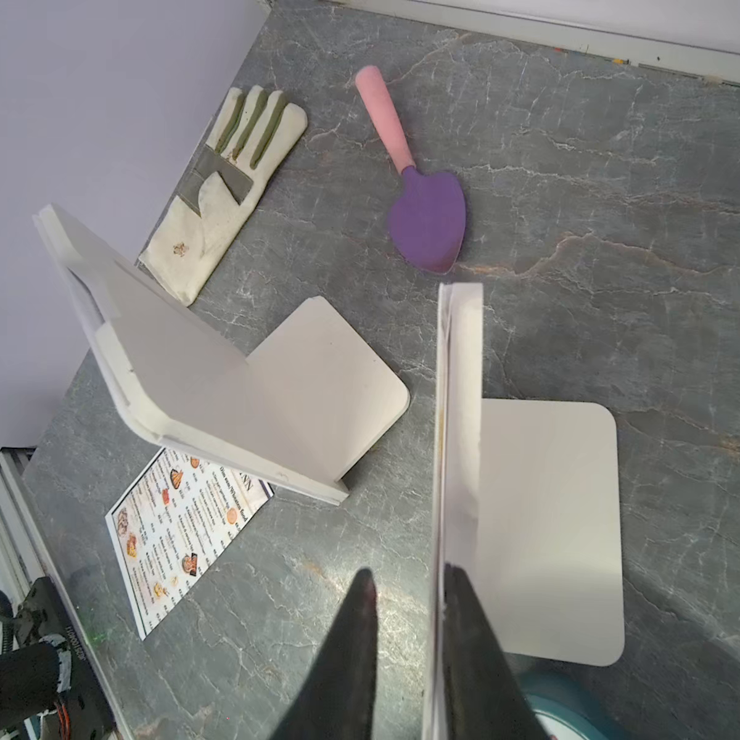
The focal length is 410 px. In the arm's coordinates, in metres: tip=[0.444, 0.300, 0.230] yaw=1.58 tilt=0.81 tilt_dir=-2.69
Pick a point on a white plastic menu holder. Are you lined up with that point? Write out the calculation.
White plastic menu holder: at (527, 481)
Spot straight below the gripper: (534, 518)
Error right in the image ≈ -0.004 m
Error up in the image ≈ 0.022 m
Image right, in the arm's axes = (cos(yaw), sin(yaw)) = (cos(1.58), sin(1.58)) = (-0.009, 1.000)
Image up, in the arm's axes = (-sin(yaw), cos(yaw)) = (-1.000, -0.009)
Move = error right * image right + error up * image up = -0.004 * (-0.009, 1.000) + 0.022 * (-1.000, -0.009) = (-0.022, -0.004) m
New position = tip + move = (0.444, 0.300) + (-0.022, -0.004) = (0.422, 0.296) m
Distance to move = sqrt((-0.022)^2 + (-0.004)^2) = 0.022 m
Lined up (within 0.02 m)? 0.022 >= 0.02, so no
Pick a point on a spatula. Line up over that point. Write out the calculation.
Spatula: at (428, 211)
Spot straight below the gripper: (534, 518)
Error right in the image ≈ -0.074 m
Error up in the image ≈ 0.234 m
Image right, in the arm's axes = (cos(yaw), sin(yaw)) = (cos(1.58), sin(1.58)) = (-0.009, 1.000)
Image up, in the arm's axes = (-sin(yaw), cos(yaw)) = (-1.000, -0.009)
Move = error right * image right + error up * image up = -0.074 * (-0.009, 1.000) + 0.234 * (-1.000, -0.009) = (-0.233, -0.076) m
New position = tip + move = (0.444, 0.300) + (-0.233, -0.076) = (0.211, 0.224) m
Distance to move = sqrt((-0.233)^2 + (-0.076)^2) = 0.245 m
Lined up before moving (within 0.02 m)? 0.245 >= 0.02, so no
